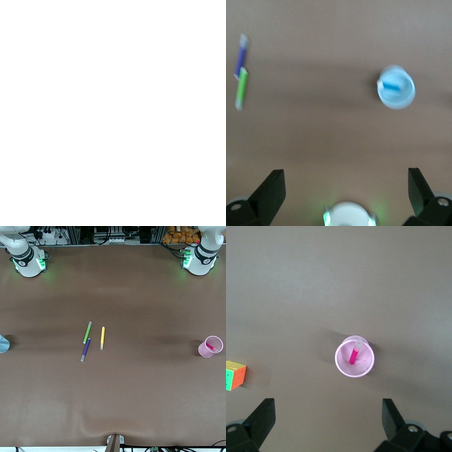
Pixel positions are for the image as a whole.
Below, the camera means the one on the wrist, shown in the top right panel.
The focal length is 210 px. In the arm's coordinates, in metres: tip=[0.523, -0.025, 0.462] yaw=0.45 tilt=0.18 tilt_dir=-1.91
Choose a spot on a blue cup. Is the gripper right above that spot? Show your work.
Blue cup: pixel (404, 99)
Spot straight below the gripper: (375, 78)
Error right in the image ≈ 0.078 m
Error up in the image ≈ -0.043 m
Image right, in the arm's axes = (cos(yaw), sin(yaw)) = (cos(0.45), sin(0.45)) = (0.900, 0.435)
Image up, in the arm's axes = (-sin(yaw), cos(yaw)) = (-0.435, 0.900)
Move = error right × image right + error up × image up = 0.078 × (0.900, 0.435) + (-0.043) × (-0.435, 0.900) = (0.089, -0.005) m
Goal = tip + move = (0.523, -0.025) + (0.089, -0.005) = (0.612, -0.030) m
Length of the move = √(0.089² + (-0.005)²) = 0.089 m
Lined up (within 0.02 m)? 0.089 ≥ 0.02, so no
